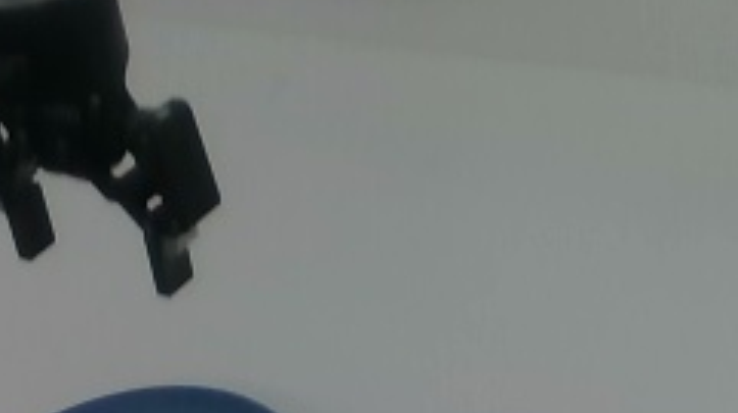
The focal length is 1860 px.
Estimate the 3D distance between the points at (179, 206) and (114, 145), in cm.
4.3
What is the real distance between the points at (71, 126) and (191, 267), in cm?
9.2
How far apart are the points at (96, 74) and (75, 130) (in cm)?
3.7
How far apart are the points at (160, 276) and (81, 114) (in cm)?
9.1
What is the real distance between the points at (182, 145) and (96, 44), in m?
0.06
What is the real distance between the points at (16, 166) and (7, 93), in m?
0.07
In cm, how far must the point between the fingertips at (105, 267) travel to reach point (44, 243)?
4.3
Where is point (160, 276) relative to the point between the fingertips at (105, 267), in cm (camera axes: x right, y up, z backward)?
3.5, -0.2, 3.7
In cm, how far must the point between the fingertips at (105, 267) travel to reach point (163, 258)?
5.4
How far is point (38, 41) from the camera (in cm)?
83.9
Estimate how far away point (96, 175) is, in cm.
88.4
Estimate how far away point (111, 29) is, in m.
0.87
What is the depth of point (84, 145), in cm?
88.2
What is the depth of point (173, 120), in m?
0.87
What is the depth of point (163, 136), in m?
0.86
